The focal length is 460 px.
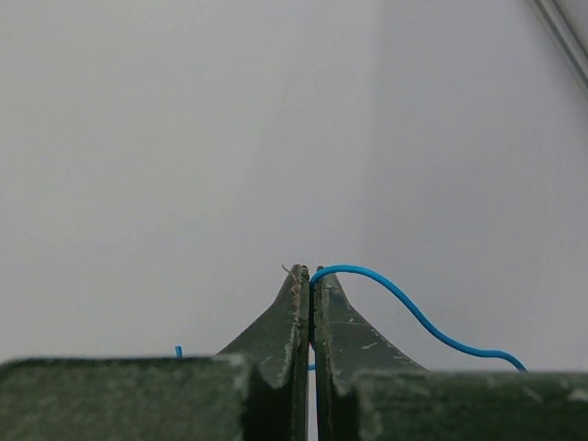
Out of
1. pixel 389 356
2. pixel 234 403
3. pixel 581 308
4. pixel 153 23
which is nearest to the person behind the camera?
pixel 234 403

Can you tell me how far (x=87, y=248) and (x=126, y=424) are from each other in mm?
538

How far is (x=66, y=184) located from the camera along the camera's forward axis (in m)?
0.520

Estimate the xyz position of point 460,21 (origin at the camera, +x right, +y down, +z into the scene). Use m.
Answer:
(0.257, -0.308, 0.701)

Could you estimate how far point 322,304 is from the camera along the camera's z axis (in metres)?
0.113

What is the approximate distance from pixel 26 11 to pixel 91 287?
31.1cm

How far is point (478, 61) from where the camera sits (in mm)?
709

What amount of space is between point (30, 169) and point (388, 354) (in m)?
0.526

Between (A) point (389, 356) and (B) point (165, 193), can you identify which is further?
(B) point (165, 193)

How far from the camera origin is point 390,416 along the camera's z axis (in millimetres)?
33

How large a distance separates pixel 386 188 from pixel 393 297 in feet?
0.500

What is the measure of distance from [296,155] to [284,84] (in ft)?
0.313

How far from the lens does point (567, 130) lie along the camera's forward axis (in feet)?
2.497

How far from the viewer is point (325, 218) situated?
618 mm

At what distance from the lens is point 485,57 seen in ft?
2.340

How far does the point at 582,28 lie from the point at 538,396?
2.933 feet

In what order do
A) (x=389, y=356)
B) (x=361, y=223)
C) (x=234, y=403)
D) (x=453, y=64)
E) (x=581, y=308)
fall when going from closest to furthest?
1. (x=234, y=403)
2. (x=389, y=356)
3. (x=361, y=223)
4. (x=453, y=64)
5. (x=581, y=308)

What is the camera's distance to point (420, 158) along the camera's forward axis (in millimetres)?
668

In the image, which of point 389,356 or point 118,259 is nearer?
point 389,356

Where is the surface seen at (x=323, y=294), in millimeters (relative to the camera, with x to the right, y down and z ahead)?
(8, 19, 121)

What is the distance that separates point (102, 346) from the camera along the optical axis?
52.6 cm

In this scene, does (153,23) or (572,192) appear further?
(572,192)

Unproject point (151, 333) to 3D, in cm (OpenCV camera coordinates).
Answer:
(-16.5, 13.1, 54.4)
